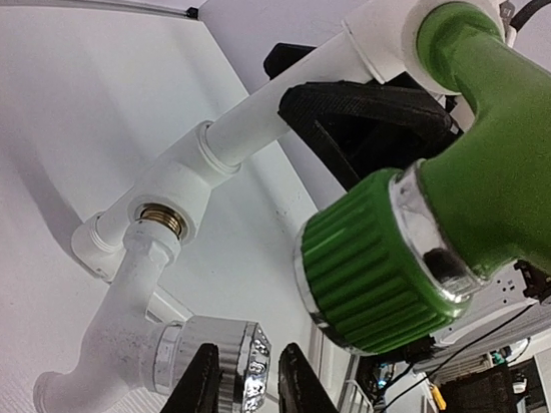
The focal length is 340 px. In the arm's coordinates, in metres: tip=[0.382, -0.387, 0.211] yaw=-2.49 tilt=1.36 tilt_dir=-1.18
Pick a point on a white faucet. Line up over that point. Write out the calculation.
White faucet: at (113, 347)
Going straight down, the gripper lands at: (241, 356)
Error right in the image ≈ -0.021 m
Error up in the image ≈ 0.004 m
Image right, in the arm's axes = (cos(yaw), sin(yaw)) = (cos(-2.49), sin(-2.49)) = (-0.795, -0.606)
Image up, in the arm's axes = (-sin(yaw), cos(yaw)) = (0.606, -0.795)
Move = error right × image right + error up × image up = -0.021 × (-0.795, -0.606) + 0.004 × (0.606, -0.795) = (0.019, 0.010) m
Goal = tip + move = (0.382, -0.387) + (0.019, 0.010) = (0.401, -0.377) m
Length of the move = √(0.019² + 0.010²) = 0.021 m
Lined up before moving (within 0.02 m)? 0.021 ≥ 0.02, so no
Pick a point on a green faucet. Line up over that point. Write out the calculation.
Green faucet: at (482, 168)
Going straight down, the gripper lands at: (241, 356)
Error right in the image ≈ -0.030 m (measured in the arm's xy plane; from this camera angle, the point appears right of the landing spot)
Error up in the image ≈ 0.007 m
Image right, in the arm's axes = (cos(yaw), sin(yaw)) = (cos(-2.49), sin(-2.49)) = (-0.795, -0.606)
Image up, in the arm's axes = (-sin(yaw), cos(yaw)) = (0.606, -0.795)
Move = error right × image right + error up × image up = -0.030 × (-0.795, -0.606) + 0.007 × (0.606, -0.795) = (0.028, 0.013) m
Goal = tip + move = (0.382, -0.387) + (0.028, 0.013) = (0.410, -0.374) m
Length of the move = √(0.028² + 0.013²) = 0.031 m
Lined up before moving (within 0.02 m)? 0.031 ≥ 0.02, so no
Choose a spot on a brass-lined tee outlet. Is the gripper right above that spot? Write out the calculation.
Brass-lined tee outlet: at (164, 218)
Going straight down, the gripper lands at: (241, 356)
Error right in the image ≈ -0.012 m
Error up in the image ≈ 0.068 m
Image right, in the arm's axes = (cos(yaw), sin(yaw)) = (cos(-2.49), sin(-2.49)) = (-0.795, -0.606)
Image up, in the arm's axes = (-sin(yaw), cos(yaw)) = (0.606, -0.795)
Move = error right × image right + error up × image up = -0.012 × (-0.795, -0.606) + 0.068 × (0.606, -0.795) = (0.051, -0.047) m
Goal = tip + move = (0.382, -0.387) + (0.051, -0.047) = (0.433, -0.434) m
Length of the move = √(0.051² + (-0.047)²) = 0.069 m
Lined up (within 0.02 m)? 0.069 ≥ 0.02, so no
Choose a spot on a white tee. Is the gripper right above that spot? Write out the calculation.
White tee: at (388, 27)
Going straight down, the gripper lands at: (241, 356)
Error right in the image ≈ -0.021 m (measured in the arm's xy plane; from this camera angle, the point appears right of the landing spot)
Error up in the image ≈ 0.086 m
Image right, in the arm's axes = (cos(yaw), sin(yaw)) = (cos(-2.49), sin(-2.49)) = (-0.795, -0.606)
Image up, in the arm's axes = (-sin(yaw), cos(yaw)) = (0.606, -0.795)
Move = error right × image right + error up × image up = -0.021 × (-0.795, -0.606) + 0.086 × (0.606, -0.795) = (0.069, -0.056) m
Goal = tip + move = (0.382, -0.387) + (0.069, -0.056) = (0.451, -0.443) m
Length of the move = √(0.069² + (-0.056)²) = 0.089 m
Lined up (within 0.02 m)? 0.089 ≥ 0.02, so no
